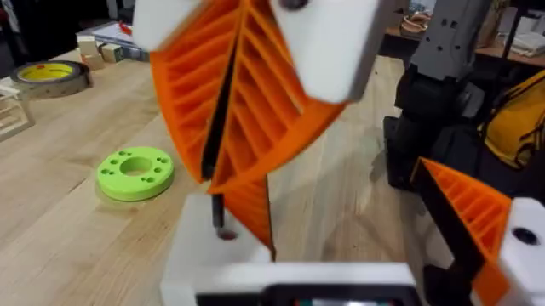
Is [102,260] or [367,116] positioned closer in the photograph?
[102,260]

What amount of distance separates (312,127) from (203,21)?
0.065 m

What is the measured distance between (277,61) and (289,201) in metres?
0.289

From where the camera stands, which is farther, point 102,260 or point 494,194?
point 102,260

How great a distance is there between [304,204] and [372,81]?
0.467 m

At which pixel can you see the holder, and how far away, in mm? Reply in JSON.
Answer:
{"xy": [200, 246], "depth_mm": 100}

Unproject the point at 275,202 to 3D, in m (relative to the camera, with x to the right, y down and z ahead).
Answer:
(0.007, 0.058, 0.387)

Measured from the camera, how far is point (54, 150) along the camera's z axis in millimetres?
424

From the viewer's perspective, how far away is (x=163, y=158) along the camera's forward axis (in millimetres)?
401

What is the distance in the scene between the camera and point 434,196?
164 mm

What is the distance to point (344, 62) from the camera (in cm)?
10.0

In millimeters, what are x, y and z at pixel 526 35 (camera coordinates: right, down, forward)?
(1211, -571, 1463)

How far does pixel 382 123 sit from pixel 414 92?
16.8 centimetres

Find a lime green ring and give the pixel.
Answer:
(134, 172)

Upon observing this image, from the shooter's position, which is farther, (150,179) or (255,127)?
(150,179)

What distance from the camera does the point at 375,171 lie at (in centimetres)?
45.9

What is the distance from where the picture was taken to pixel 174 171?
41.4 cm

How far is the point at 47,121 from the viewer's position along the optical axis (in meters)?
0.476

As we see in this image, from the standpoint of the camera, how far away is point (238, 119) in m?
0.131
